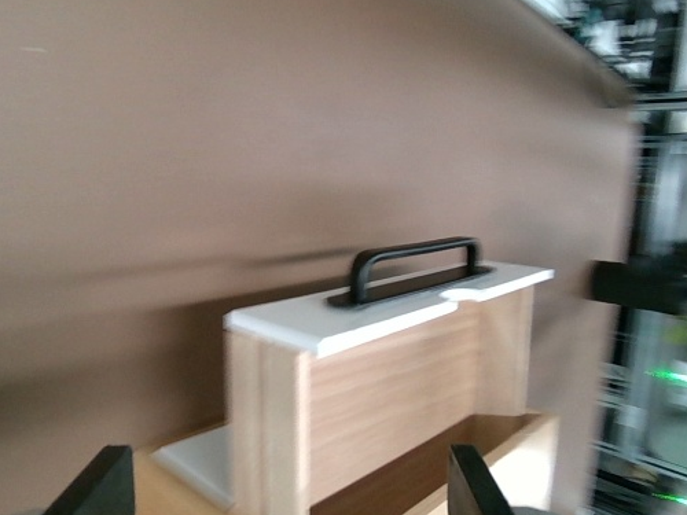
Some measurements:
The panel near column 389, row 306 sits 38 cm from the camera.
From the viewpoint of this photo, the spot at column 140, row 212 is 40 cm away.
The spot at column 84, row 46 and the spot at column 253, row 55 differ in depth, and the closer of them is the spot at column 84, row 46.
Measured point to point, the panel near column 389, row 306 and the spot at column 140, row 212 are 20 cm apart.
